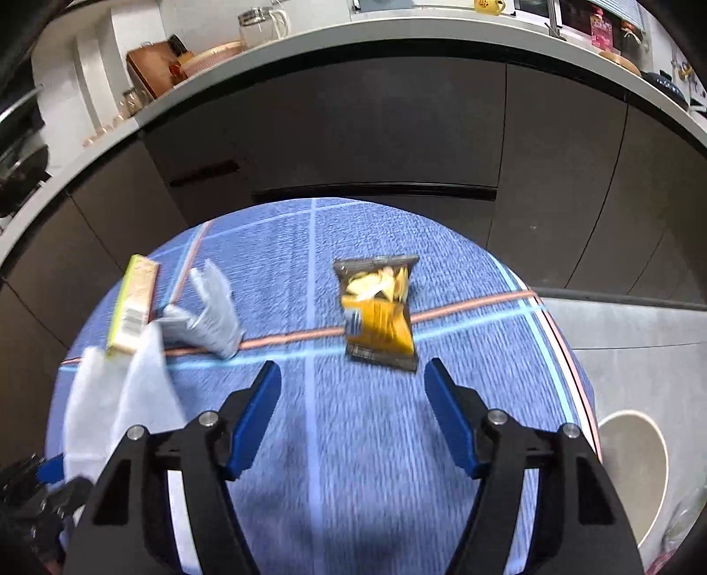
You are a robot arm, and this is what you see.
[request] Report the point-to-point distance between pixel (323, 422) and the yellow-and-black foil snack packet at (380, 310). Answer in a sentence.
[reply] The vector from pixel (323, 422) to the yellow-and-black foil snack packet at (380, 310) has a length of 0.071 meters.
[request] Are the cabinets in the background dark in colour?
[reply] Yes, the cabinets are dark.
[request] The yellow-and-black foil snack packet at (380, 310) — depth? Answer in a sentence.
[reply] The distance between the lens and the yellow-and-black foil snack packet at (380, 310) is 0.145 meters.
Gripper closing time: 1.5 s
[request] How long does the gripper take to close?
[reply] 1.5 s
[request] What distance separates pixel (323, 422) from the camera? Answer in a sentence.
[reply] Seen from the camera, pixel (323, 422) lies at a depth of 0.141 meters.
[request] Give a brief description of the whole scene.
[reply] A two-fingered gripper reaches over a round table covered with a blue striped cloth in a kitchen. Several things lie on the table, including a small shiny packet, a narrow box and some crumpled white material. Dark cabinets under a pale countertop curve across the background.
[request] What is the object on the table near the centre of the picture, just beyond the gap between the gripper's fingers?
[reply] A yellow and black snack packet
